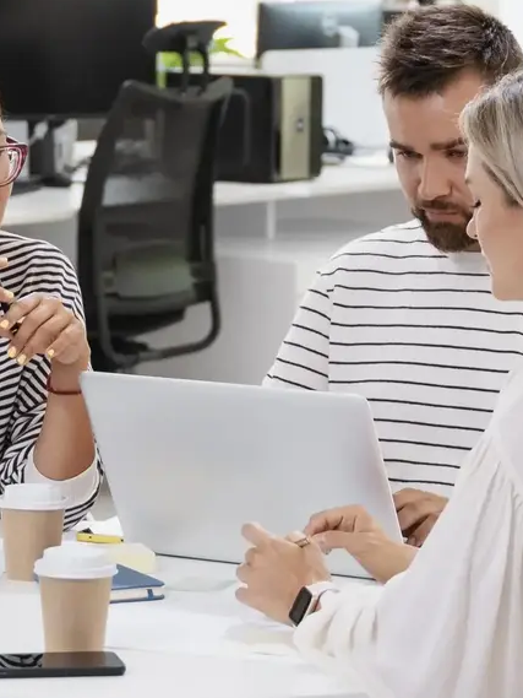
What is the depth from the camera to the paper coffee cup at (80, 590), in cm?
360.0
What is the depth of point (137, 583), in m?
3.849
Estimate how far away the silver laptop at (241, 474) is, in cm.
384.7
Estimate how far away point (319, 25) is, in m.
10.020
